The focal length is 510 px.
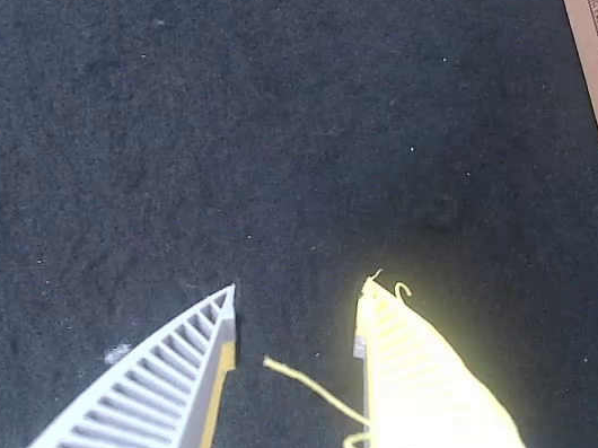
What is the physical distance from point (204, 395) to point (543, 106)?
206 millimetres

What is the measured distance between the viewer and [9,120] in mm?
225

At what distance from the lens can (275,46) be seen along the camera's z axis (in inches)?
9.25

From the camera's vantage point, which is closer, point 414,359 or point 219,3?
point 414,359

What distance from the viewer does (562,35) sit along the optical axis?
0.240 m

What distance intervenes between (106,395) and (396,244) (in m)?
0.152

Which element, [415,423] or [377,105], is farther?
[377,105]

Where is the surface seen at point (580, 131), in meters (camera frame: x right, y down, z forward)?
(0.126, -0.041, 0.232)

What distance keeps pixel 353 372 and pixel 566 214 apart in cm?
11.5

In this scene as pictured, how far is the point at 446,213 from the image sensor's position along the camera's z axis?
0.731 feet

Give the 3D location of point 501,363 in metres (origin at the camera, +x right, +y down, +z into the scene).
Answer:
(0.083, 0.058, 0.212)

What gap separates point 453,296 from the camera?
217 mm

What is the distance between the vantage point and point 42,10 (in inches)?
9.22

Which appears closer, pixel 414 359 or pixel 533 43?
pixel 414 359

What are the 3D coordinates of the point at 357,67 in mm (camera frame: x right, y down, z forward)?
(26, -71, 234)

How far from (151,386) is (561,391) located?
18.2 cm

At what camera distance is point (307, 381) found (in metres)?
0.210

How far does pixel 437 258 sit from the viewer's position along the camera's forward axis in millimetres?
219

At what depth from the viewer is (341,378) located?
0.690ft

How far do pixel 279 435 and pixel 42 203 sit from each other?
139mm

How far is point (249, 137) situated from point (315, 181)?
1.39 inches
